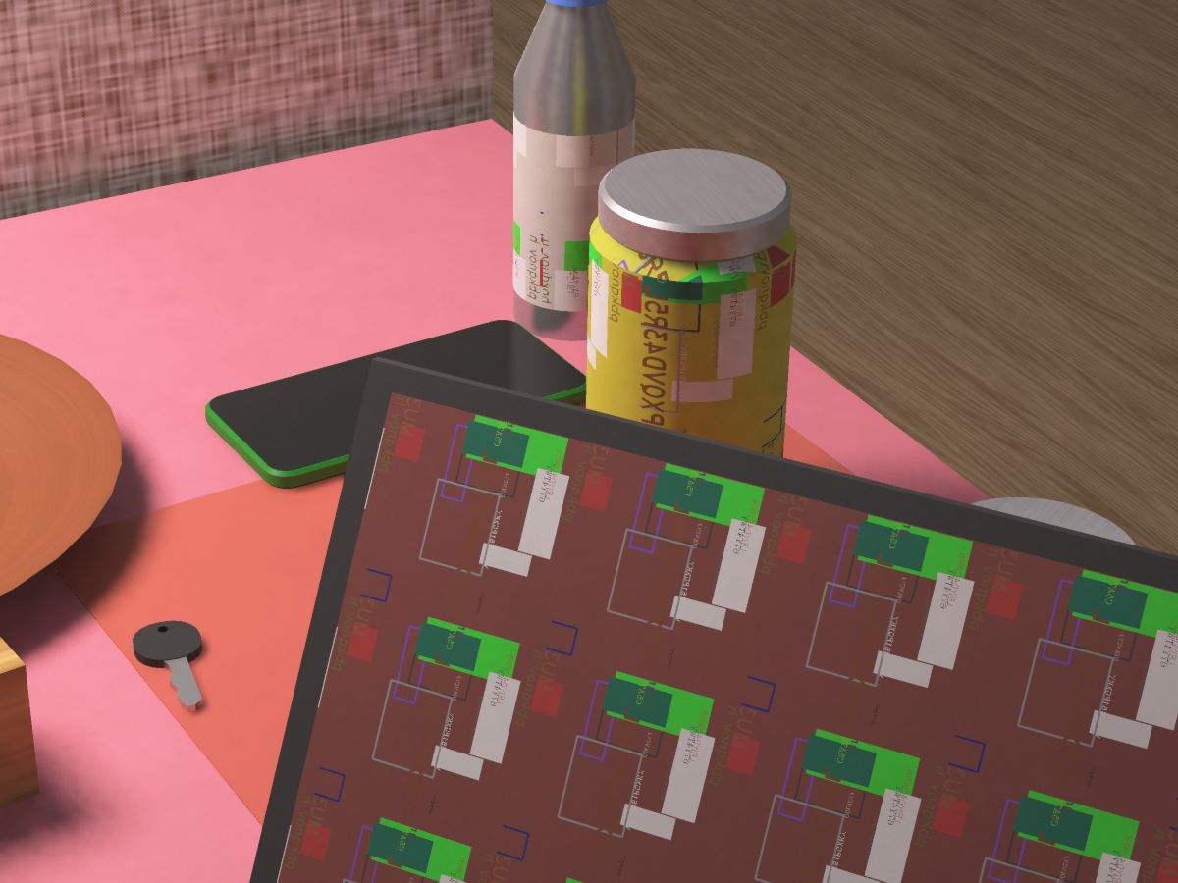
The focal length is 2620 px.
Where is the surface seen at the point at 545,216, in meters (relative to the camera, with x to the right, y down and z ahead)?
(-0.019, -0.098, 1.138)

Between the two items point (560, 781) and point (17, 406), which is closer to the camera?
point (560, 781)

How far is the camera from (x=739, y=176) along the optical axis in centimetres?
96.6

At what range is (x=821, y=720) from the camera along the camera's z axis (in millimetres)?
716

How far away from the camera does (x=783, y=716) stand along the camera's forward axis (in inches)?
28.34

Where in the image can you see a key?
(173, 656)

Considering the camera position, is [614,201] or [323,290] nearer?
[614,201]

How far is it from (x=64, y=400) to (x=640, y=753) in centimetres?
42.0

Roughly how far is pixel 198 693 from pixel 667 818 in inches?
9.93

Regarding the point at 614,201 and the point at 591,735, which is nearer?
the point at 591,735

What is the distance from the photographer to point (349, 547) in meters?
0.771

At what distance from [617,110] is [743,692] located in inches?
17.62

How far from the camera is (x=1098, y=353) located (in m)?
2.536

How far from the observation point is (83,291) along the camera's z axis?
119.9 cm

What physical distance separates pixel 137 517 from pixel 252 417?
7.7 centimetres

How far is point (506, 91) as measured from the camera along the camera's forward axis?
10.081 ft

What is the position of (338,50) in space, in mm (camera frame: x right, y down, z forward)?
(-128, -200, 1338)

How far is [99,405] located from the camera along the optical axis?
41.72 inches
